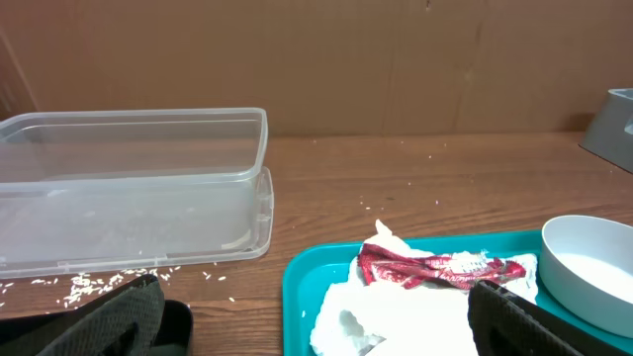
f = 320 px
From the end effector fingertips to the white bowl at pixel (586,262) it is 36.3 cm.
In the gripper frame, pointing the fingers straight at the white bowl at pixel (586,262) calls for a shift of 27.5 cm right and 14.8 cm down.
